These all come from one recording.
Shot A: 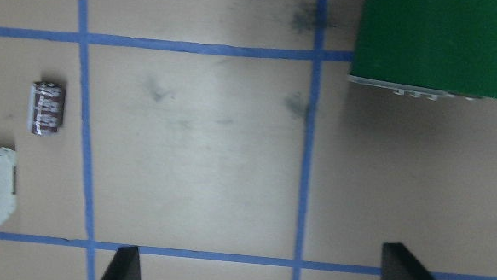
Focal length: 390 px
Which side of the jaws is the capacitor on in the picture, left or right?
left
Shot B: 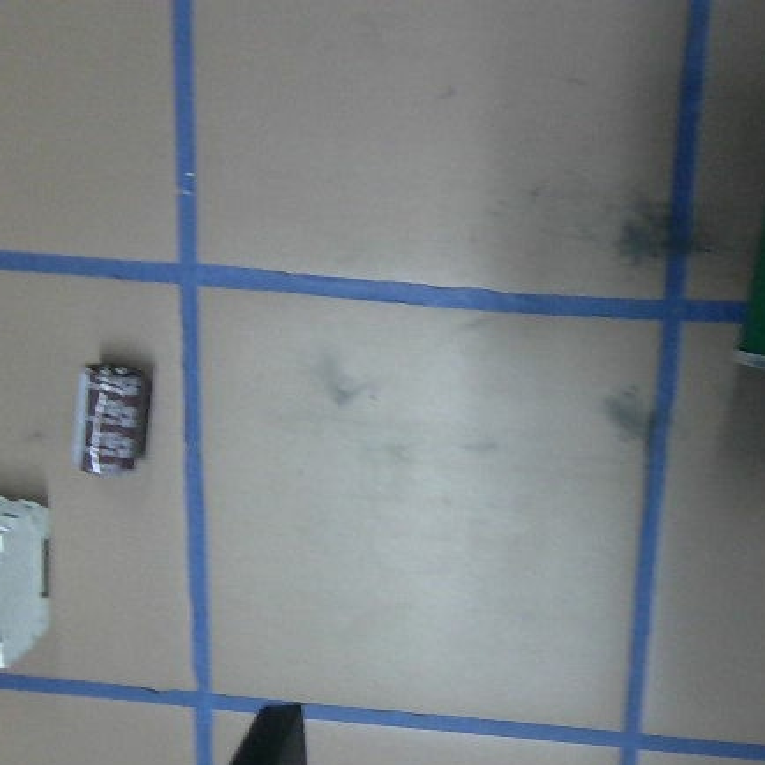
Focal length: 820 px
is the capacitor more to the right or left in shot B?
left
